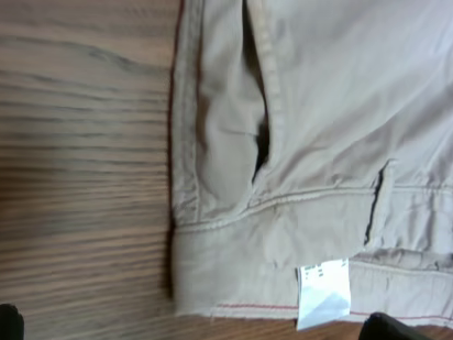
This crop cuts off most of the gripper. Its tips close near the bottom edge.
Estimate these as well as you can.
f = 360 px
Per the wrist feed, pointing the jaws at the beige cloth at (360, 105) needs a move up.
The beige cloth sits 0.209 m from the camera.
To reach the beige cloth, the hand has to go right.
